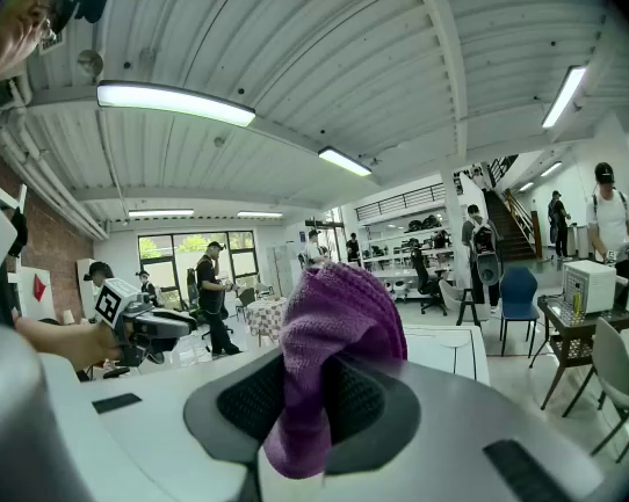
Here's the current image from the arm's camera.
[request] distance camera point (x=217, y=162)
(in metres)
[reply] 2.890 metres.
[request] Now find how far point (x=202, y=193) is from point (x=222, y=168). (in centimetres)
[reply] 100.8 centimetres.
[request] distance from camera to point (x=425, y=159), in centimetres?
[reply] 401.3 centimetres.
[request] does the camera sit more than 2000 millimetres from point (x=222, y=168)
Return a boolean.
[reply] True
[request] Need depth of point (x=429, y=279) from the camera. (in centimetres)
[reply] 362.0 centimetres.
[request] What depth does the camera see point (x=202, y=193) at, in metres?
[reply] 3.636 metres.
